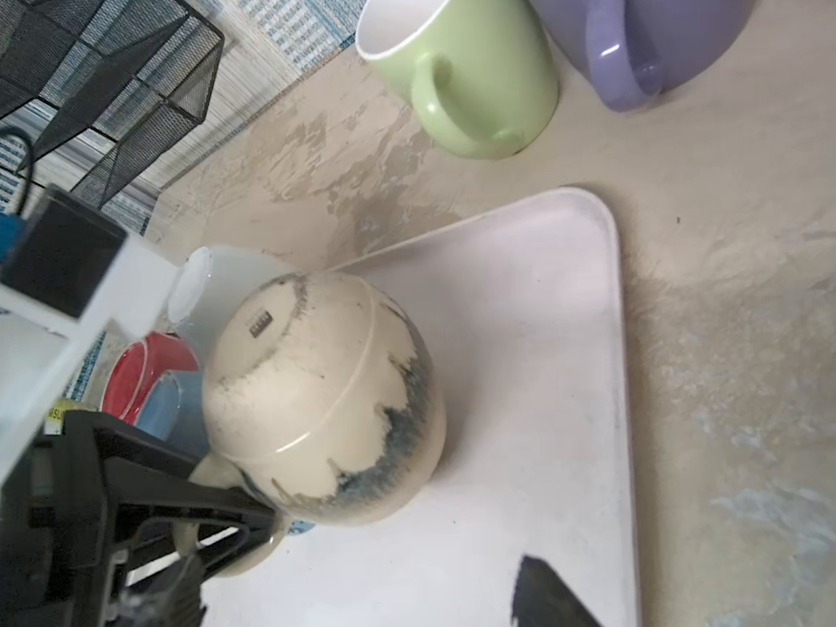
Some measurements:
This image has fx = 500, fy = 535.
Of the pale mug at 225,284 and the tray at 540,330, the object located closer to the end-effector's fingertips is the tray.
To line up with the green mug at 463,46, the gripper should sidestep right.
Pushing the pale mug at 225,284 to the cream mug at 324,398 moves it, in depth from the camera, closer
